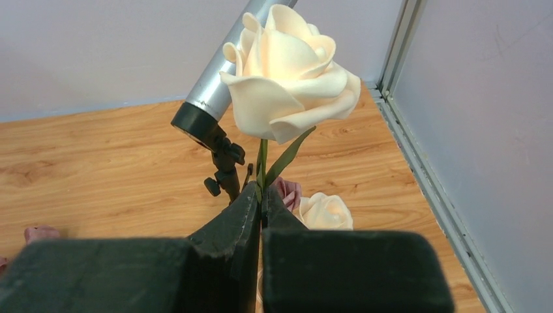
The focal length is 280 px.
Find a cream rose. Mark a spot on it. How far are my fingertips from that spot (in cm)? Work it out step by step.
Where the fingertips would meet: at (262, 188), depth ~ 14.9 cm
Cream rose: at (323, 214), depth ~ 19.9 cm
Ahead = object depth - fingertip depth = 19.9 - 14.9 = 5.0 cm
Right of the fingertips ~ 4.2 cm
Down from the fingertips ~ 2.5 cm
Straight-line distance = sqrt(ahead**2 + right**2 + down**2) = sqrt(5.0**2 + 4.2**2 + 2.5**2) = 7.0 cm
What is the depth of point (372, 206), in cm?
43.9
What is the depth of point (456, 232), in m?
0.459
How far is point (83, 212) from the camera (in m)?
0.452
